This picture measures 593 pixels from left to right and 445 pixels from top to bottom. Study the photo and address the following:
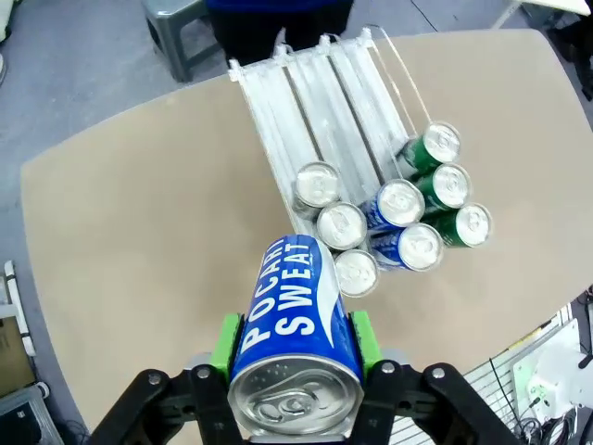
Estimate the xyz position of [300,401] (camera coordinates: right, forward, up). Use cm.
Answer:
(0.1, 10.2, -6.0)

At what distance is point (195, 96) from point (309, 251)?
416 mm

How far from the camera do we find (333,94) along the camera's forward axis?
49.8 centimetres

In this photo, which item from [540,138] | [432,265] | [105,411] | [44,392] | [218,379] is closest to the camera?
[218,379]

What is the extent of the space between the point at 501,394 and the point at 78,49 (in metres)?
2.309

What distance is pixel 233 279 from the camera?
470mm

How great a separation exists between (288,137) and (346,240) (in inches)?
8.24

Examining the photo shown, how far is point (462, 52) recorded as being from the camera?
53.0 centimetres

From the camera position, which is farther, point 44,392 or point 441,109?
point 44,392

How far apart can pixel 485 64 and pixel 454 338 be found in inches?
20.28

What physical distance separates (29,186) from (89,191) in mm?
148

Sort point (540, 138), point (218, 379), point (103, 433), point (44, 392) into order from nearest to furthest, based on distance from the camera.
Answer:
point (103, 433) → point (218, 379) → point (540, 138) → point (44, 392)

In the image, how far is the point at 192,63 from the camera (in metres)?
1.349

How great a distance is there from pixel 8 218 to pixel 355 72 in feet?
5.817

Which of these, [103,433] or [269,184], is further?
[269,184]

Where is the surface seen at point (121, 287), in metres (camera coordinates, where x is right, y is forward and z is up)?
(-0.270, 0.458, -0.097)

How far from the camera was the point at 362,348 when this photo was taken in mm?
119

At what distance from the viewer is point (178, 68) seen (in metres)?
1.304

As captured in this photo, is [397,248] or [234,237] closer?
[397,248]

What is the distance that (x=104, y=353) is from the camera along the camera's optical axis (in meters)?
0.445

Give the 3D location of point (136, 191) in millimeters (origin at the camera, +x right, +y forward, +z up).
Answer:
(-248, 474, 52)

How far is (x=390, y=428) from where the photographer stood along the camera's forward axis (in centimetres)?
7.7

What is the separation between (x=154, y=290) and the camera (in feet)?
1.513
